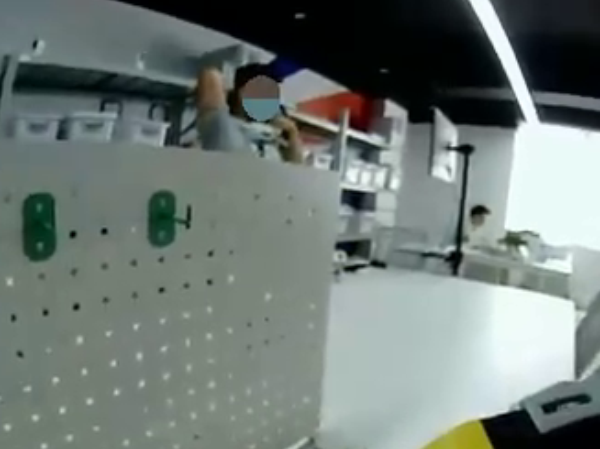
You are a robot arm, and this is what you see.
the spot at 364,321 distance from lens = 3 ft
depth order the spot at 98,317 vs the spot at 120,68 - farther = the spot at 120,68
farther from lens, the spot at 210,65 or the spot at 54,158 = the spot at 210,65
